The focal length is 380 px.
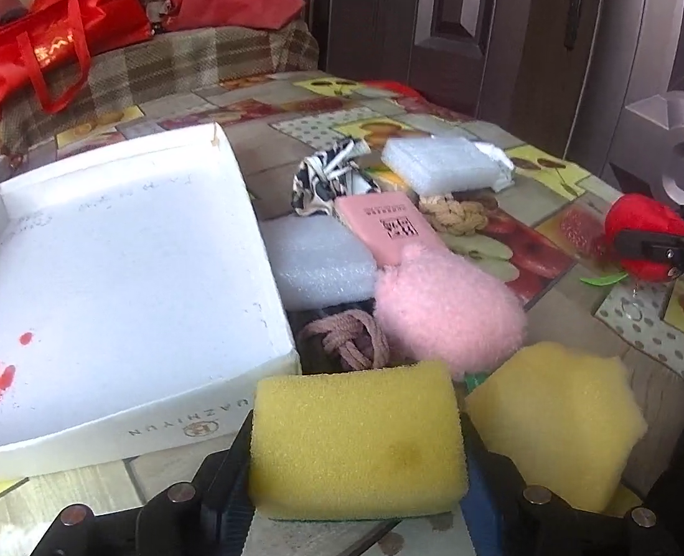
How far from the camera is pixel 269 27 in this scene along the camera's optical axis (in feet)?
2.310

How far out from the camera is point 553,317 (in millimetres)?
214

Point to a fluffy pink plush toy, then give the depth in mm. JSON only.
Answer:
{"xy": [449, 309], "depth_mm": 159}

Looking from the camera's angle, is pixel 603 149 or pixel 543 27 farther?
pixel 603 149

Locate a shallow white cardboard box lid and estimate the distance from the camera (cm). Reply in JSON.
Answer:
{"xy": [113, 271], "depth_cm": 22.0}

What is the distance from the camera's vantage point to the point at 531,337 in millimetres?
200

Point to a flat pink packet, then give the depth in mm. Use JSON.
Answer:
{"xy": [393, 228], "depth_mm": 221}

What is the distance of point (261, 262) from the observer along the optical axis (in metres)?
0.172

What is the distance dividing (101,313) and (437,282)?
0.184m

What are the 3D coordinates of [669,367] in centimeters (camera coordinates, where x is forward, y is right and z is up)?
(17.8, 21.4, -4.9)

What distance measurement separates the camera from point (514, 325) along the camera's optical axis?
0.159 m

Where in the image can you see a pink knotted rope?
(346, 340)

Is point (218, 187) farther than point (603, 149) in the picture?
No

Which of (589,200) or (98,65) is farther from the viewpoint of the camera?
(98,65)

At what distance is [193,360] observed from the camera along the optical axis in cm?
17.2

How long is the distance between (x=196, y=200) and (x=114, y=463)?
22.0 centimetres

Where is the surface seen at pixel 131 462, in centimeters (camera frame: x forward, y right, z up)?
(12.9, -9.0, -7.4)

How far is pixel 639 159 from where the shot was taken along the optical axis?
52.7 cm

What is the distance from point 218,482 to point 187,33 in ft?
2.894

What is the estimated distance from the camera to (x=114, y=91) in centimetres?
62.6
